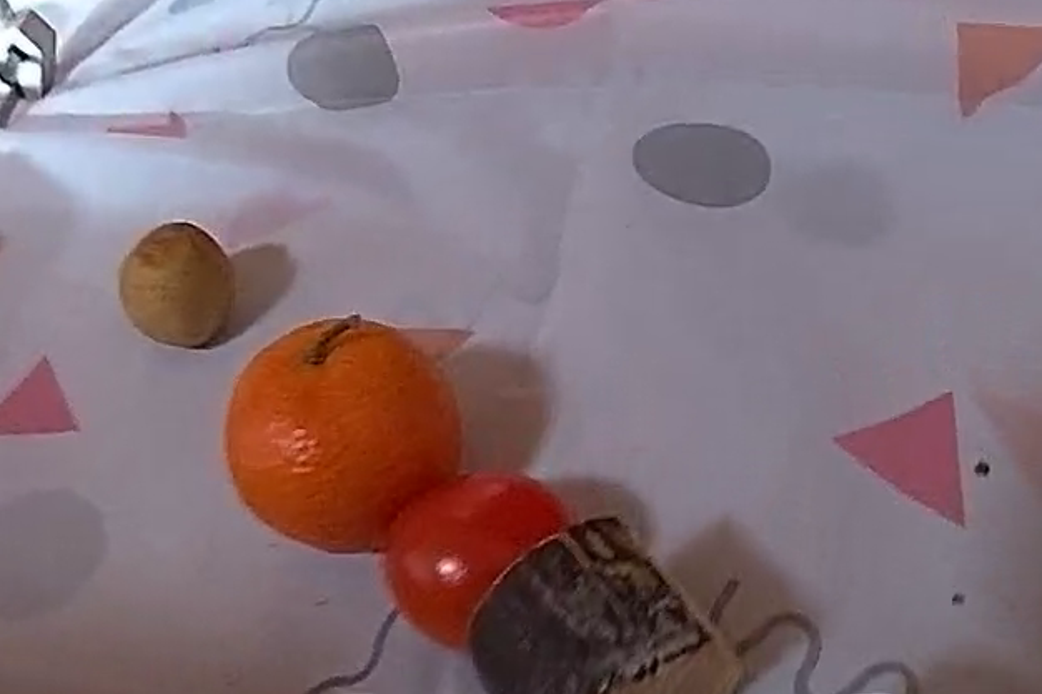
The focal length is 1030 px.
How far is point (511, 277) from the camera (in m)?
0.21
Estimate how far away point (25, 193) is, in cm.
25.0
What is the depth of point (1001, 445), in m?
0.17
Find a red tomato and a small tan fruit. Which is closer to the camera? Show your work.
Red tomato: at (461, 533), depth ~ 14.7 cm
Small tan fruit: at (175, 278), depth ~ 19.5 cm
Depths: 14.7 < 19.5
Answer: red tomato
